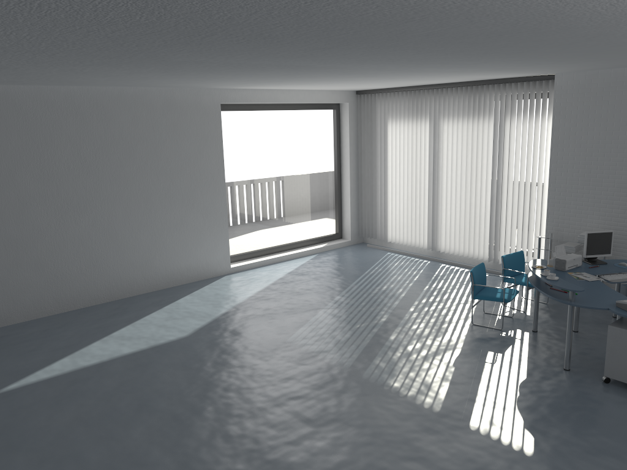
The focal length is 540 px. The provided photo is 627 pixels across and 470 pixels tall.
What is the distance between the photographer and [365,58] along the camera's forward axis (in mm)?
5172

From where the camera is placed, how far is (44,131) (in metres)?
7.42

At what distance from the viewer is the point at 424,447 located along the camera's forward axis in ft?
14.6

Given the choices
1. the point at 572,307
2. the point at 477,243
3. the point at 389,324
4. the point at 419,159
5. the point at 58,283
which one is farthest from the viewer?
the point at 419,159

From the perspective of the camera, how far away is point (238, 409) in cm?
510

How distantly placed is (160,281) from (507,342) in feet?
17.7

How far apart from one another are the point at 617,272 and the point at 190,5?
235 inches

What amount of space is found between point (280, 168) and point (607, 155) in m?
5.59

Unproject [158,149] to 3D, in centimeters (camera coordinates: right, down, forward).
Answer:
(-243, -135, 852)

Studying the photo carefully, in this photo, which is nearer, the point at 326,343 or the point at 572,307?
the point at 572,307

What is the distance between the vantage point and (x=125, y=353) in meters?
6.43

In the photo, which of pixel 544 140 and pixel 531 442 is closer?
pixel 531 442

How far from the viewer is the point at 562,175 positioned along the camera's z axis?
319 inches

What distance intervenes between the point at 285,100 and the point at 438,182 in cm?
319

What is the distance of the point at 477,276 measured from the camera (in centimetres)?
703

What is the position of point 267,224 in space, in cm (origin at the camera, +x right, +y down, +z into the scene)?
(-88, -21, 1052)

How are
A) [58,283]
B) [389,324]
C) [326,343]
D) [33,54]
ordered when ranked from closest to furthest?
[33,54], [326,343], [389,324], [58,283]

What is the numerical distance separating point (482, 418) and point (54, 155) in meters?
6.40

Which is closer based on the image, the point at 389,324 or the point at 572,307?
the point at 572,307

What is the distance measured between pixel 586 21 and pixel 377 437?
3481 millimetres

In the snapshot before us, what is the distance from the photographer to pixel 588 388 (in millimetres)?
5300

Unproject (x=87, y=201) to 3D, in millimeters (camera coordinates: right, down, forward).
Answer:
(-3300, -487, 7920)

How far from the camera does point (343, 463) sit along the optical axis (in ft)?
14.0
